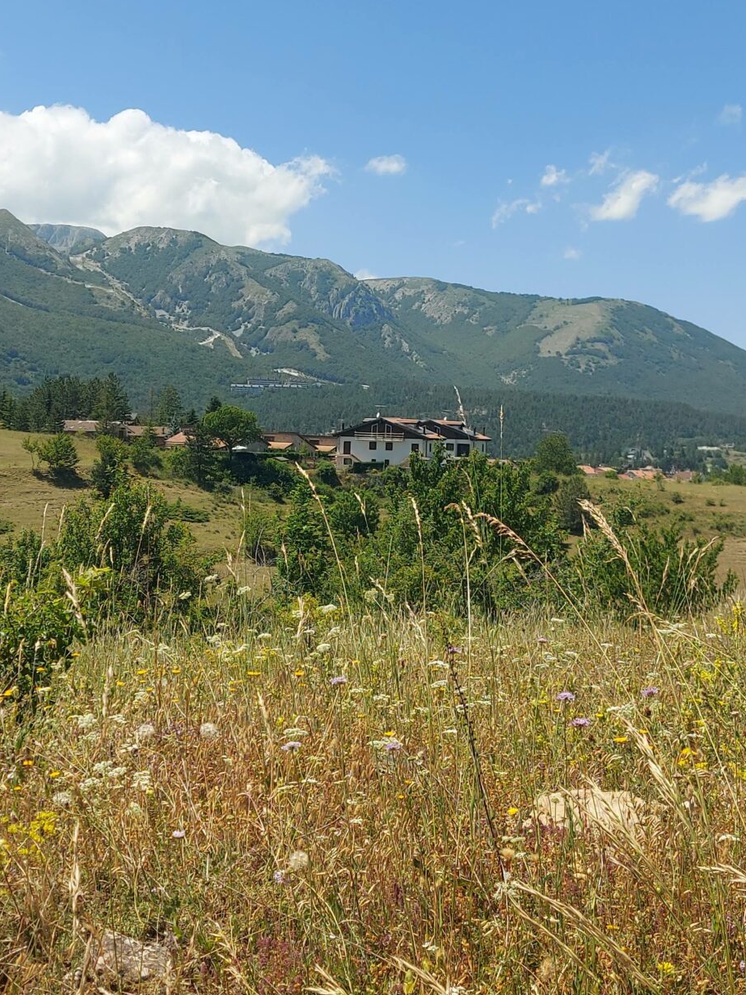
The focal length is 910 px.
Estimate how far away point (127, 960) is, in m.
2.729
